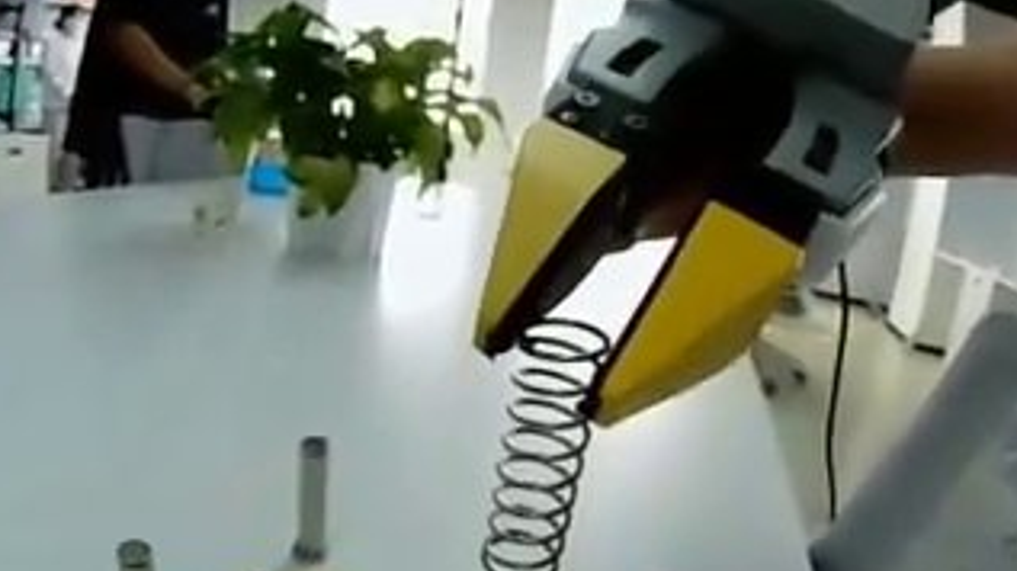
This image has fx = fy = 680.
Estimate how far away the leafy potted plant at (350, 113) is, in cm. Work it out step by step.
Actual size: about 24.1 cm
Endpoints: (286, 159), (451, 43)
Apparent size = sqrt((451 - 286)^2 + (159 - 43)^2) = 202 px
Distance = focal length * actual size / apparent size = 680 * 24.1 / 202 = 81.1 cm
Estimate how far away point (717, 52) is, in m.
0.159
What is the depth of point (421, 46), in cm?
75.2
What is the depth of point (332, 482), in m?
0.349
